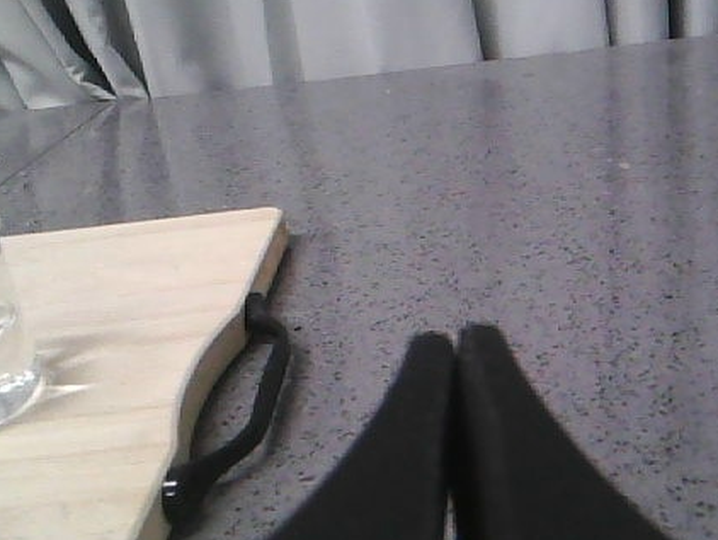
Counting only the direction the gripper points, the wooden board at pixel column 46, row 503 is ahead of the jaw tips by eight centimetres.
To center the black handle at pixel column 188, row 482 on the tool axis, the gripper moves eight centimetres to the left and ten centimetres down.
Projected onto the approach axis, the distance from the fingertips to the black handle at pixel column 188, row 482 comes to nine centimetres.
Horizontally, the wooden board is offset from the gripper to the left.
